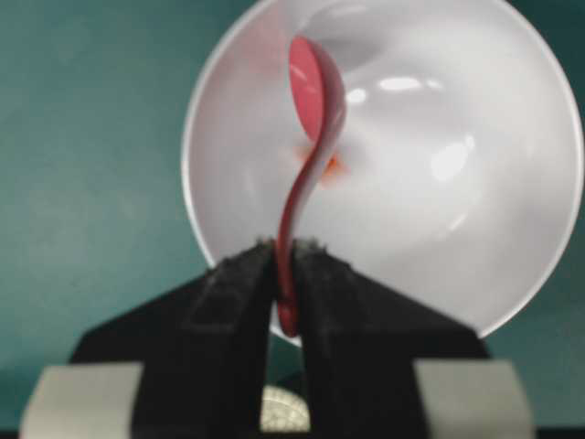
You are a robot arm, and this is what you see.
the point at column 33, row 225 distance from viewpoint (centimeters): 35.5
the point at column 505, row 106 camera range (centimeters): 23.6
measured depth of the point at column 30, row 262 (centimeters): 35.9
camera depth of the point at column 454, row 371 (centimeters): 7.7
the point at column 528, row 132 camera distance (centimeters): 22.9
